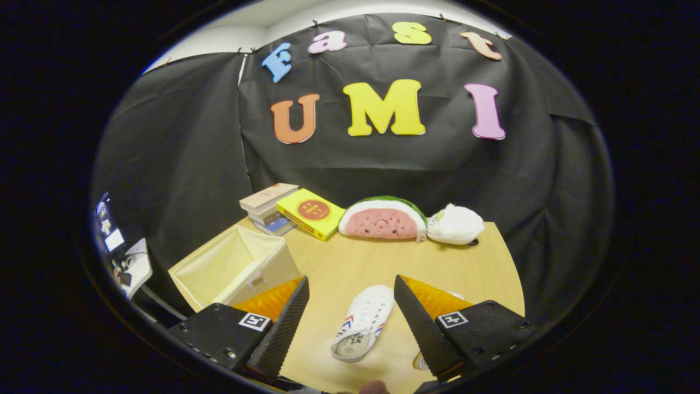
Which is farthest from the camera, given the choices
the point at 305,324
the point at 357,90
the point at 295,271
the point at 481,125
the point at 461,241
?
the point at 357,90

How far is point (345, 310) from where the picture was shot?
32.0 centimetres

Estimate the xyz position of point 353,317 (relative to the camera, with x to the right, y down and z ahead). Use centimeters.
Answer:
(-0.3, 25.7, 26.8)

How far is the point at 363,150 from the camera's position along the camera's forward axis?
2.652 feet

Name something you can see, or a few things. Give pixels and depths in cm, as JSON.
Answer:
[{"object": "white shoe", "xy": [363, 323], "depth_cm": 25.1}, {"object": "yellow book", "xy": [311, 213], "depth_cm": 66.2}, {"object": "white plush", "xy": [456, 224], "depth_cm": 47.0}, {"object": "box", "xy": [235, 267], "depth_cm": 39.2}, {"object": "watermelon plush", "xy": [383, 219], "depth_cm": 55.9}, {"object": "worktop", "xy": [350, 262], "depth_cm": 48.6}]

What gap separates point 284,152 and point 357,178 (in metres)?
0.481

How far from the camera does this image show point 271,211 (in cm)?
68.0

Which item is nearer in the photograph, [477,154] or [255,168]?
[477,154]

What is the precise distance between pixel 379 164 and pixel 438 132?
1.063ft

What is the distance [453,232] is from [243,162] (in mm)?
1277

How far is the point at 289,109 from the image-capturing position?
846 mm

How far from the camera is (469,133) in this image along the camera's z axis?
593 millimetres

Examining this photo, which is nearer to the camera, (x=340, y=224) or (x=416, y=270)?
(x=416, y=270)

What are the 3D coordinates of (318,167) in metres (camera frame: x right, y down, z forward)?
(-0.195, -0.201, 0.913)

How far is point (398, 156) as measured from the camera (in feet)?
2.500

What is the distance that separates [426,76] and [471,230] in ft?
2.472

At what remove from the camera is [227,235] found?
378 mm

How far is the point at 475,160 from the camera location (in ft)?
2.077
